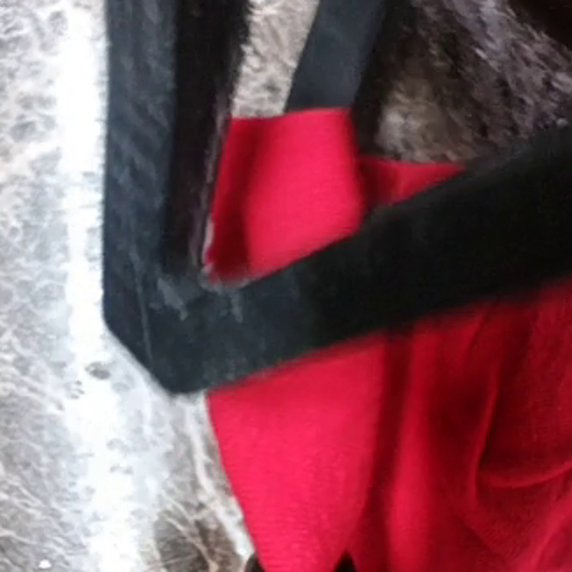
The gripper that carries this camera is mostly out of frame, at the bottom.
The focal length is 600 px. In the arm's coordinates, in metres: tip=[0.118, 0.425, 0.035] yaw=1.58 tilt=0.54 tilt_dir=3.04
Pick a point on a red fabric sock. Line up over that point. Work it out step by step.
Red fabric sock: at (446, 449)
Where the gripper would land: (284, 495)
Offset right in the image ~ 0.028 m
Offset up in the image ~ 0.009 m
Image right, in the arm's axes = (cos(yaw), sin(yaw)) = (cos(1.58), sin(1.58)) = (-0.009, 1.000)
Image up, in the arm's axes = (-sin(yaw), cos(yaw)) = (-1.000, -0.009)
Move = offset right * image right + offset up * image up = 0.028 * (-0.009, 1.000) + 0.009 * (-1.000, -0.009) = (-0.009, 0.028) m
Target = tip + move = (0.118, 0.425) + (-0.009, 0.028) = (0.109, 0.453) m
Distance to move = sqrt((-0.009)**2 + 0.028**2) = 0.029 m
Lined up to begin with (within 0.02 m)? 0.029 >= 0.02, so no
